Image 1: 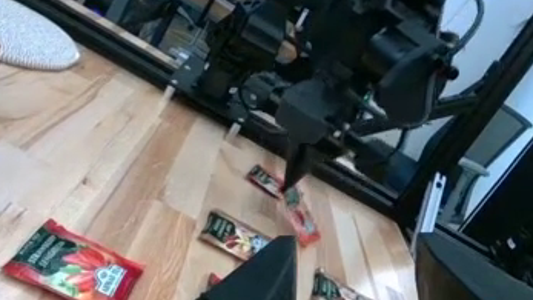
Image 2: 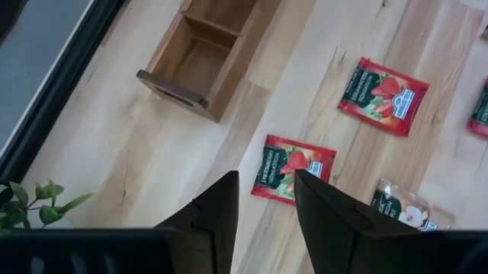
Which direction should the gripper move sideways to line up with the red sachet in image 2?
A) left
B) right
B
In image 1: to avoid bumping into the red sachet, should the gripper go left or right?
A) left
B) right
B
